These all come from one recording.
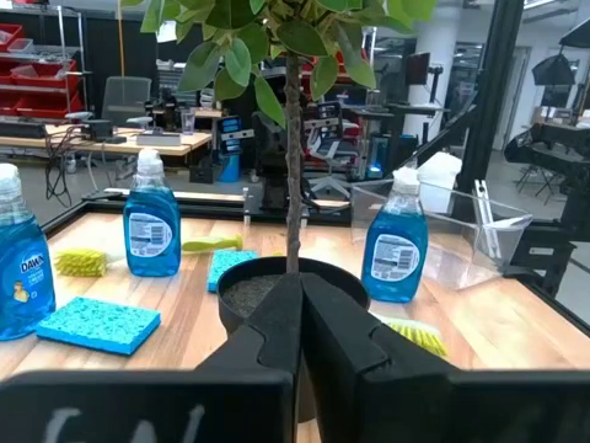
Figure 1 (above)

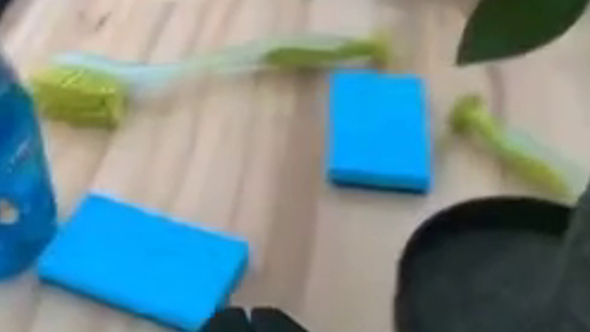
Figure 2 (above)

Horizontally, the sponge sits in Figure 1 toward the left.
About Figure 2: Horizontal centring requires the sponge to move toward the right.
